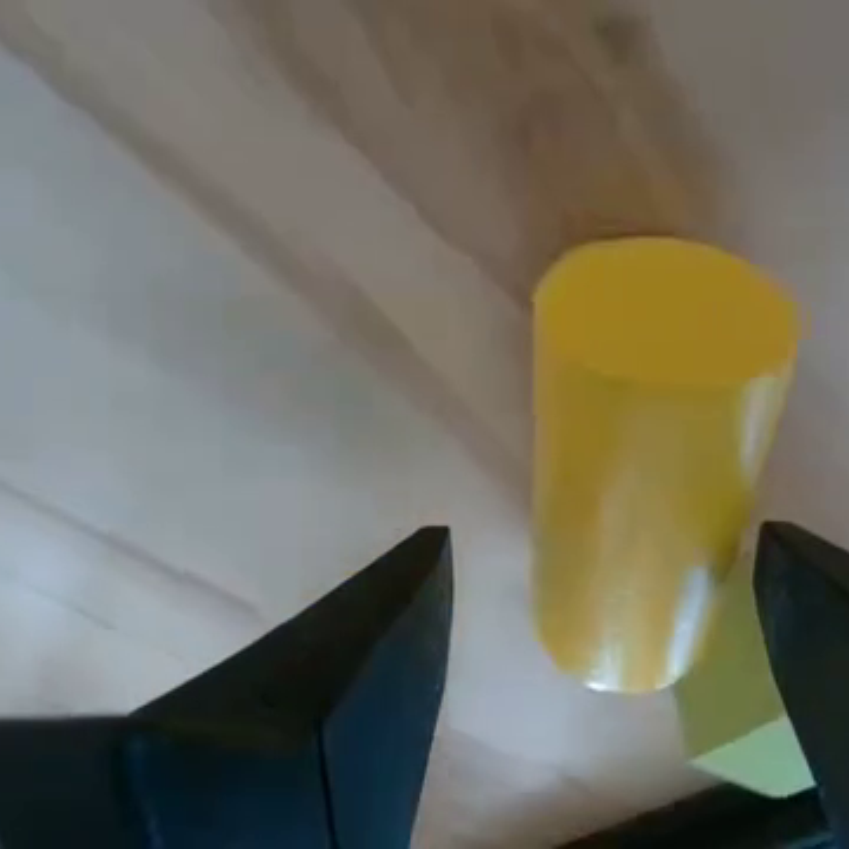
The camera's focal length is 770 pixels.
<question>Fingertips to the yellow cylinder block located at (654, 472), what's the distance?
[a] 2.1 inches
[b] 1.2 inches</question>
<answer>[b]</answer>
